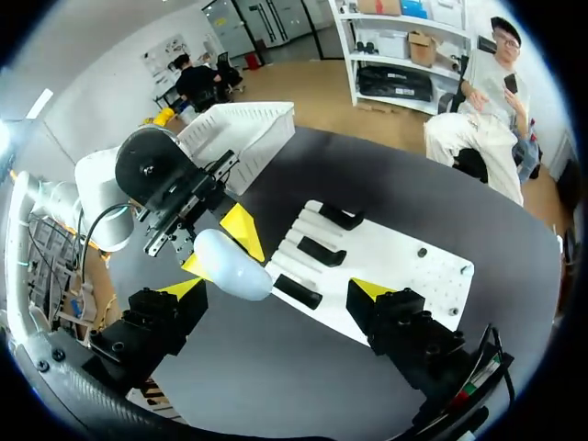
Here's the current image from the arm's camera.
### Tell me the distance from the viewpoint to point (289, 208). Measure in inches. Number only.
13.3

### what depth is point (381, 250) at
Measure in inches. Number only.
9.5

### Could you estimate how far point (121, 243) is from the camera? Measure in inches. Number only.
9.9

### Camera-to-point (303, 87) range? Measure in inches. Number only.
87.5

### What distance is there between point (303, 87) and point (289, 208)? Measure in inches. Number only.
100.5

